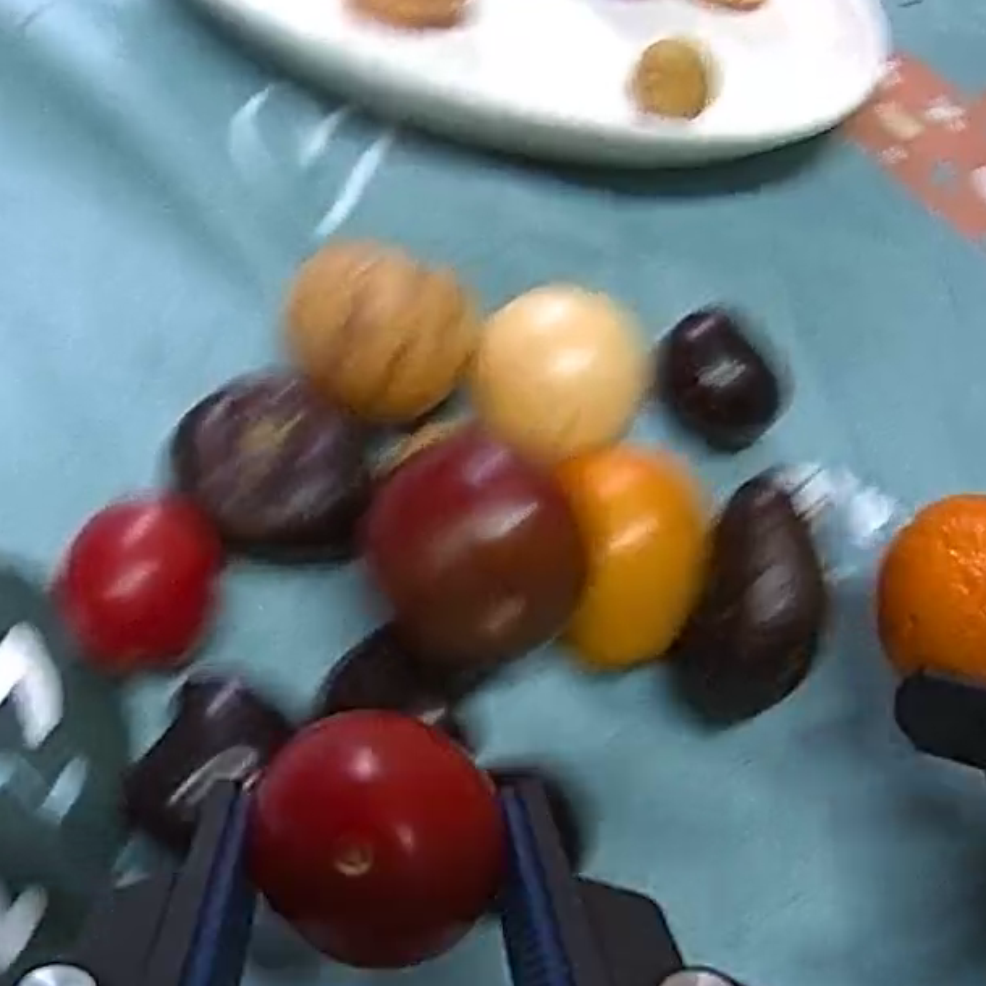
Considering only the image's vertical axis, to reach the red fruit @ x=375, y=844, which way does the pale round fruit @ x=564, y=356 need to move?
down
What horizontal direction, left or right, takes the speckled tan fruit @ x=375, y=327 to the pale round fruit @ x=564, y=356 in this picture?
right
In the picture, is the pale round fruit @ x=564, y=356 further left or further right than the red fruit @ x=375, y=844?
right
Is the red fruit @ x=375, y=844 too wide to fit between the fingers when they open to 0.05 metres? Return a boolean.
False
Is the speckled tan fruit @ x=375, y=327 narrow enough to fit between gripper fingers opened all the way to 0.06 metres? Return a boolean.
True
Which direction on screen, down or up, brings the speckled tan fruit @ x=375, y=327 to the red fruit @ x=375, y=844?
down
